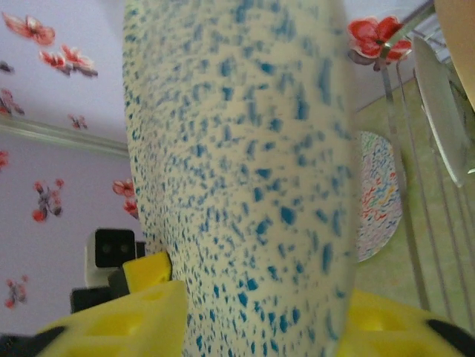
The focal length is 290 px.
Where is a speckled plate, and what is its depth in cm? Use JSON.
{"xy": [381, 208], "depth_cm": 47.5}
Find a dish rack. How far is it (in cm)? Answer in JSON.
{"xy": [453, 241], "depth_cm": 38.3}
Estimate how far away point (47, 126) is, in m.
0.738
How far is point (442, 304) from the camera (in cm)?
37.9
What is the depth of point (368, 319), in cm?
7.1
